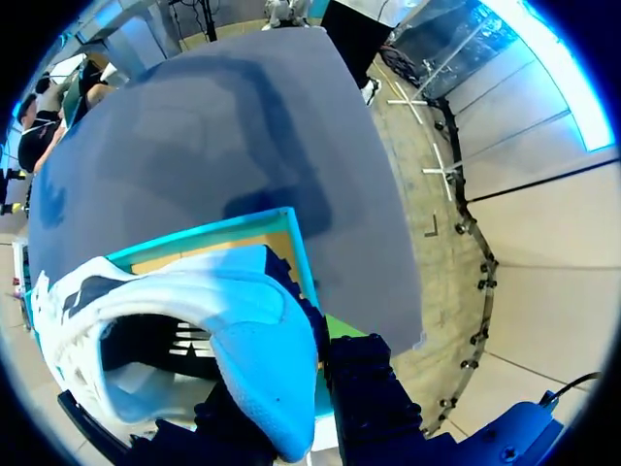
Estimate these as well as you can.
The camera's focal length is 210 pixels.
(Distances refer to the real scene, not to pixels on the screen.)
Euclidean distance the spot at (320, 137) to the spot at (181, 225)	327 millimetres
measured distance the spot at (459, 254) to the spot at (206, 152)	1694 millimetres
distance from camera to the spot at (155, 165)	340 millimetres
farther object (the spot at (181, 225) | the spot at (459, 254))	The spot at (459, 254)
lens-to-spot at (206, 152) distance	355 millimetres
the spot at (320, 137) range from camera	383 millimetres
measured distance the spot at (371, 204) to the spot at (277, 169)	193 millimetres
